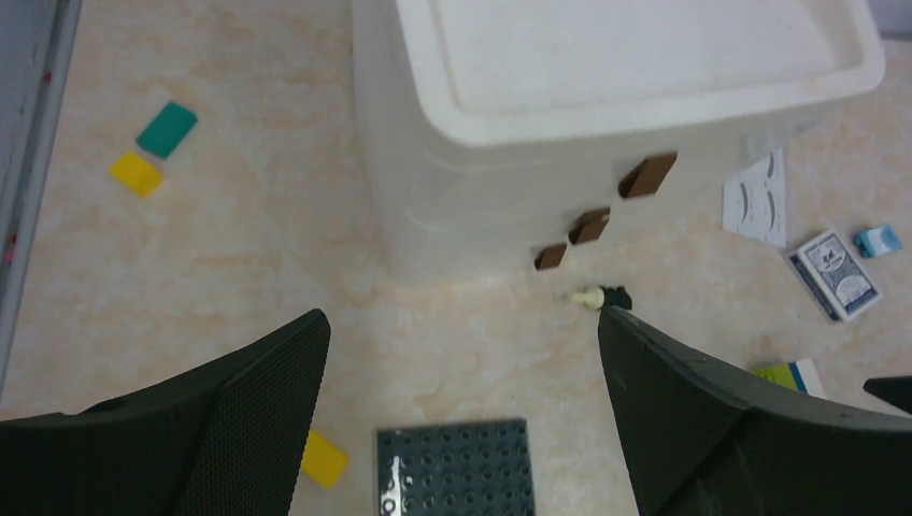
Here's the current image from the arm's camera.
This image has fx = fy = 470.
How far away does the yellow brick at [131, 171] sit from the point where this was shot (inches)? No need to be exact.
15 inches
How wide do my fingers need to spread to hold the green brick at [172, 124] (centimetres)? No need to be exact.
3 centimetres
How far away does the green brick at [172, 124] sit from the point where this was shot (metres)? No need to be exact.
0.42 metres
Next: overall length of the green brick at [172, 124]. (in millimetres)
53 millimetres
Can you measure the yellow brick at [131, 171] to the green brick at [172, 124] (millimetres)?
61 millimetres
